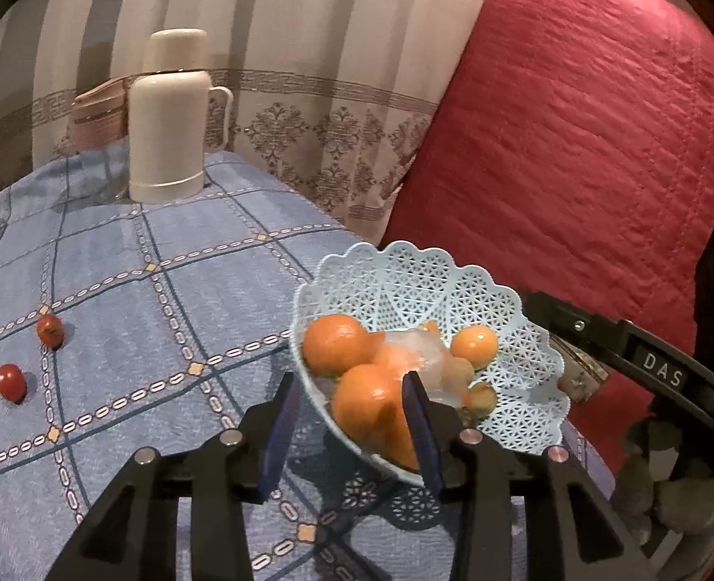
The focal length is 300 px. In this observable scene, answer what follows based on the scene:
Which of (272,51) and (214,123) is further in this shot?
(214,123)

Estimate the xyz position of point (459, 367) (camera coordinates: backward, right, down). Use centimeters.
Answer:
(-19.5, 7.1, 5.3)

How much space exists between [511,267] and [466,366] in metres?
0.79

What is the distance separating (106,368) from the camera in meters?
0.15

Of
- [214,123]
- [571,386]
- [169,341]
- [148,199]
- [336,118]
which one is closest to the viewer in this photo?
[169,341]

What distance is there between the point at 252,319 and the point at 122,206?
0.28m

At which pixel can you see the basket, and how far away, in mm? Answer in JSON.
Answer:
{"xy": [515, 371], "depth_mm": 231}

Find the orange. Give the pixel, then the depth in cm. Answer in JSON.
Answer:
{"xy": [371, 403], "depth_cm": 13.0}

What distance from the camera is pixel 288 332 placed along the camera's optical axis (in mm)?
234

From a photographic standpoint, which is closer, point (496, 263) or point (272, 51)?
point (272, 51)

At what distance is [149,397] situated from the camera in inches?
6.07

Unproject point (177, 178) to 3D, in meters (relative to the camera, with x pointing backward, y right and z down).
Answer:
(-0.338, -0.244, -0.157)

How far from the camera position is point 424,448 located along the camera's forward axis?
80 millimetres

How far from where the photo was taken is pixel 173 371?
0.574 feet

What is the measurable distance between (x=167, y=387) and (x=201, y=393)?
0.03 metres

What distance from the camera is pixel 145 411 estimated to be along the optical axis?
14.6 centimetres

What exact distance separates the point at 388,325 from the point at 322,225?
0.17 meters

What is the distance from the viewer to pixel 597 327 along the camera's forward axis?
112mm

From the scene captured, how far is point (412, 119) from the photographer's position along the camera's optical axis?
891 millimetres
